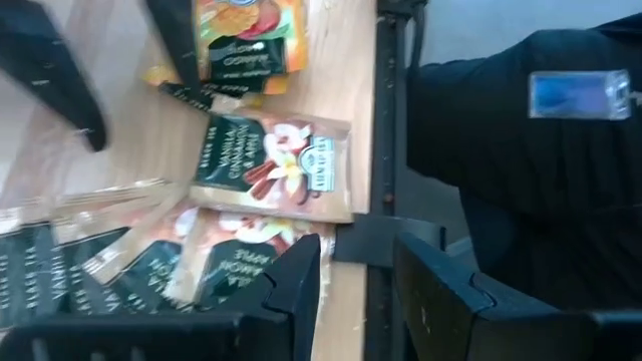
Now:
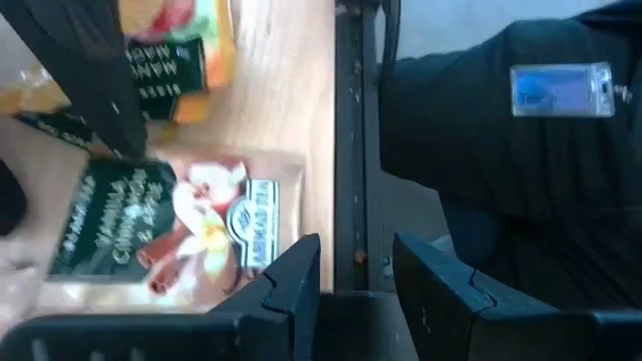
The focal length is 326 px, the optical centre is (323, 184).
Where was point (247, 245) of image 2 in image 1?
[311, 176]
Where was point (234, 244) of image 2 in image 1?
[304, 175]
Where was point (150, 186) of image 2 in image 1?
[250, 135]
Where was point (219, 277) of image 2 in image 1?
[294, 194]
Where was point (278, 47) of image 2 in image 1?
[333, 46]
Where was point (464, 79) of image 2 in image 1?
[487, 83]
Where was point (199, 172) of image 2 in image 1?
[279, 129]
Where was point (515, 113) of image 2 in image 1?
[532, 115]
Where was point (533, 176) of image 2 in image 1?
[548, 175]
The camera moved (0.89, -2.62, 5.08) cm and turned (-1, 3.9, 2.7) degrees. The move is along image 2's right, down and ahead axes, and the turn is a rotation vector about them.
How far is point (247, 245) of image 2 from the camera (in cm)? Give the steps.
Match in image 1: (311, 176)
Lens distortion: small
Corrected for the turn = (311, 176) rotated by (1, -3.9, -2.7) degrees = (288, 171)
Parallax in y = 171 − 245 = -74 px
Pixels from centre = 171 − 184 = -13 px
Depth = (focal length × move down − pixels from centre × move ahead) ÷ parallax = (326 × (-2.62) − (-13) × 5.08) ÷ (-74) = (-854.12 − (-66.04)) ÷ (-74) = -788.08 ÷ (-74) = 10.6 cm
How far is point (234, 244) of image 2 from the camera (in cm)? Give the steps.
Match in image 1: (304, 175)
Lens distortion: small
Corrected for the turn = (304, 175) rotated by (1, -3.9, -2.7) degrees = (281, 171)
Parallax in y = 171 − 244 = -73 px
Pixels from centre = 171 − 184 = -13 px
Depth = (focal length × move down − pixels from centre × move ahead) ÷ parallax = (326 × (-2.62) − (-13) × 5.08) ÷ (-73) = (-854.12 − (-66.04)) ÷ (-73) = -788.08 ÷ (-73) = 10.8 cm
